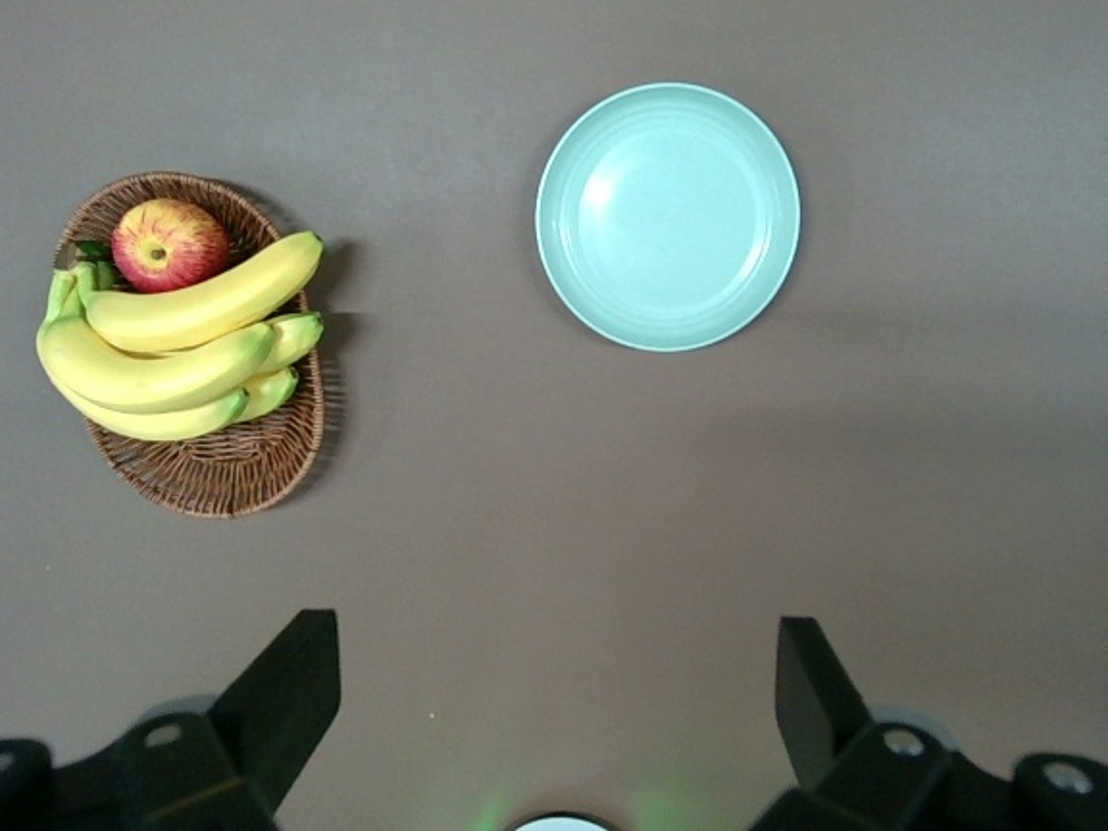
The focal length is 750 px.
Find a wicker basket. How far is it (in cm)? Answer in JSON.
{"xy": [216, 466], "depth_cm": 63.0}
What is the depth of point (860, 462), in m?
0.619
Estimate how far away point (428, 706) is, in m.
0.685
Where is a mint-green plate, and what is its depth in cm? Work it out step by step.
Position in the image: (668, 218)
Edges: (668, 83), (668, 351)
Size in pixels = 351 - 83 = 268 px
Real size: about 19.9 cm
Depth = focal length * real size / size in pixels = 750 * 19.9 / 268 = 55.7 cm
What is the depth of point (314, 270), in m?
0.558
